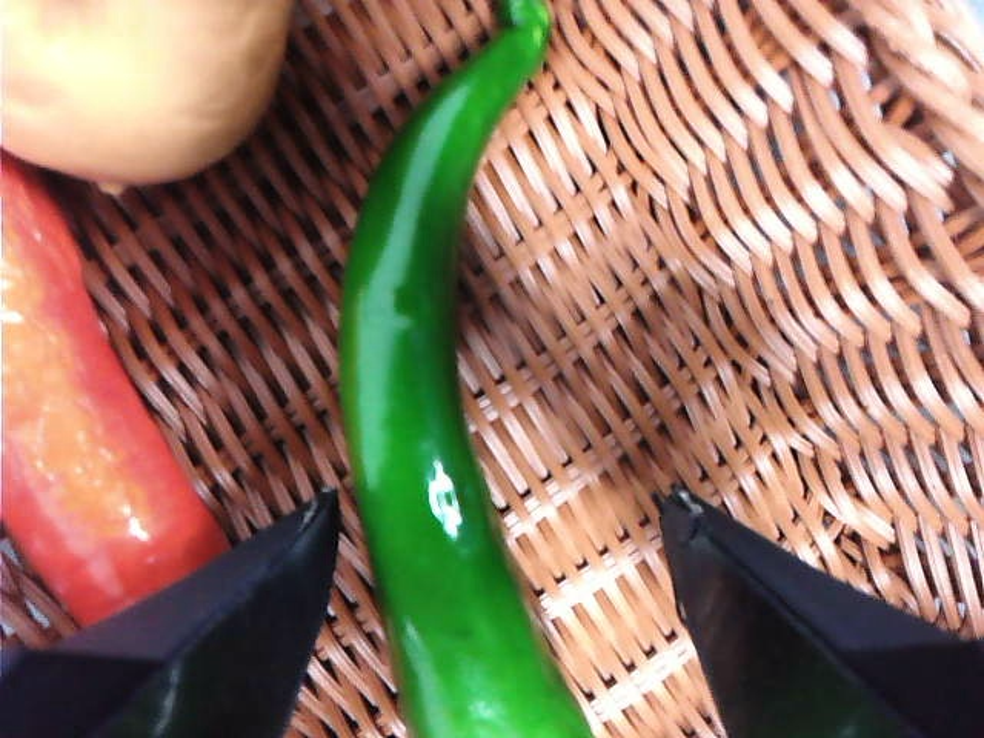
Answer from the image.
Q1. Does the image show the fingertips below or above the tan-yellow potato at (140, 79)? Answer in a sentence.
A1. In the image, the fingertips are below the tan-yellow potato at (140, 79).

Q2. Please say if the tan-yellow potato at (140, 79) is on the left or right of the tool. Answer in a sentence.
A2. To bring the tool in line with the tan-yellow potato at (140, 79), nudge it left.

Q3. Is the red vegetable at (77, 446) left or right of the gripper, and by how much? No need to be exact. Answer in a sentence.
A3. The lateral move that lines the hand up with the red vegetable at (77, 446) is 0.07 m to the left.

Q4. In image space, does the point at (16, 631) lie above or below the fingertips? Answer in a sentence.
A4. The point at (16, 631) appears below the fingertips in the photo.

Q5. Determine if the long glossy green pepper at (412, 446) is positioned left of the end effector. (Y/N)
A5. Y

